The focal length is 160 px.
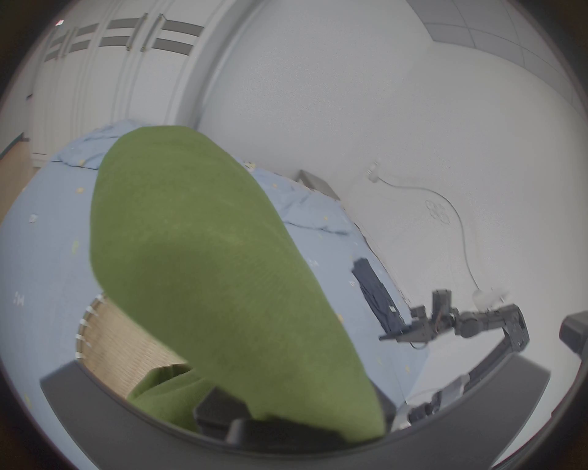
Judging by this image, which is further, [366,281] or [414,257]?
[414,257]

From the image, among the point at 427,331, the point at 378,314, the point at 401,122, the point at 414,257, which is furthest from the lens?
the point at 401,122

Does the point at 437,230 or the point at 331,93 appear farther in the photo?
the point at 331,93

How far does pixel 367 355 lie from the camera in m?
0.447

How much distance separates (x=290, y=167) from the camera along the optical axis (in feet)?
5.489

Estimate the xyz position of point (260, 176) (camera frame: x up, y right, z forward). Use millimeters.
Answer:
(320, -181, 820)

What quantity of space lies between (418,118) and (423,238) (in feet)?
3.562

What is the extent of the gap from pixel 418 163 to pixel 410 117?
547 mm

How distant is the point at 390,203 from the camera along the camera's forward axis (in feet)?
3.754

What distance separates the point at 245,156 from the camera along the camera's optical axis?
1.449 m

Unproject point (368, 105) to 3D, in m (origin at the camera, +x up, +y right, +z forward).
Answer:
(1.409, 0.805, 1.316)

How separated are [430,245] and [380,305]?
577 mm

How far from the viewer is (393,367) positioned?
451mm

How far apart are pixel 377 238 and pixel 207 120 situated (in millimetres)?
1770

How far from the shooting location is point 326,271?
66.4 cm

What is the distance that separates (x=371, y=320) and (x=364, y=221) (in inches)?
36.67

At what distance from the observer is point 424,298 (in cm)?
81.8

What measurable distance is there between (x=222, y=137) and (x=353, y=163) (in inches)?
53.10

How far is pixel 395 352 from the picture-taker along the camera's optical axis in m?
0.518

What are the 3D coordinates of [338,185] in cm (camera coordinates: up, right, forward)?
(57.8, 51.2, 174.5)

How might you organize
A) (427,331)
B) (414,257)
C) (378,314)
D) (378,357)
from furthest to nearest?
(414,257)
(378,314)
(378,357)
(427,331)

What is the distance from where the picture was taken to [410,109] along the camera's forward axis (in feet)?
3.410

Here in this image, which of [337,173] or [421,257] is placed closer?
[421,257]
